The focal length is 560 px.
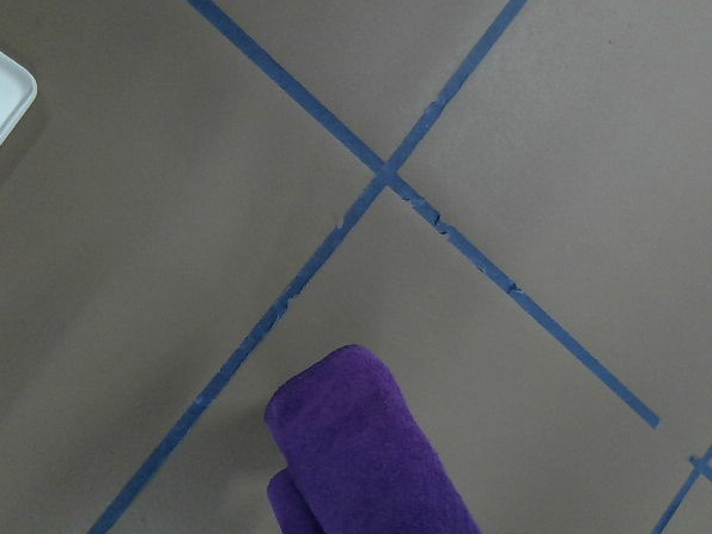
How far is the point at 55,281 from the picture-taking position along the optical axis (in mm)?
312

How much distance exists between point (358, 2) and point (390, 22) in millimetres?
23

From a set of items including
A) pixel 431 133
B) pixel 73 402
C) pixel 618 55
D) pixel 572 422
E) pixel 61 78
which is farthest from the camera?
pixel 572 422

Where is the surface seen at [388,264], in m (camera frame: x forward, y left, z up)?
(0.371, -0.022, 0.002)

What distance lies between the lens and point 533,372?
418mm

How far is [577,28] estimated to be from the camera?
39.2 centimetres

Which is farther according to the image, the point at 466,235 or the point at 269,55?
the point at 466,235

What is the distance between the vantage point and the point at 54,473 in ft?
1.063

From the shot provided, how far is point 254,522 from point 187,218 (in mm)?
201

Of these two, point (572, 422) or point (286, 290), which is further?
point (572, 422)

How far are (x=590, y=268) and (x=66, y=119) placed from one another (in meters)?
0.365

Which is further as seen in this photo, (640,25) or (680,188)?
(680,188)

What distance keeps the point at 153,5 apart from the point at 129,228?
4.89 inches

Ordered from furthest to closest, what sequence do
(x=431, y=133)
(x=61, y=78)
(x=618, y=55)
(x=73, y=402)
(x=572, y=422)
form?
1. (x=572, y=422)
2. (x=618, y=55)
3. (x=431, y=133)
4. (x=73, y=402)
5. (x=61, y=78)

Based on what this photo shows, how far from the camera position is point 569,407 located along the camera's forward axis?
432 millimetres

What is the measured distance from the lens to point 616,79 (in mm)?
408

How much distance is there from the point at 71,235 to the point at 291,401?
0.508ft

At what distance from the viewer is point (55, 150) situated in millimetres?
303

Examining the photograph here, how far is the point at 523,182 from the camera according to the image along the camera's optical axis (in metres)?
0.395

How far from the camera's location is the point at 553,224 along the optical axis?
407 mm

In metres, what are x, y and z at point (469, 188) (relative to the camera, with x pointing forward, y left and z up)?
(0.382, -0.078, 0.054)

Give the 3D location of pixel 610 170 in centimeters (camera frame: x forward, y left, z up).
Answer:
(41.7, -19.2, 7.3)

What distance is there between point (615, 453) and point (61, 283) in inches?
16.82
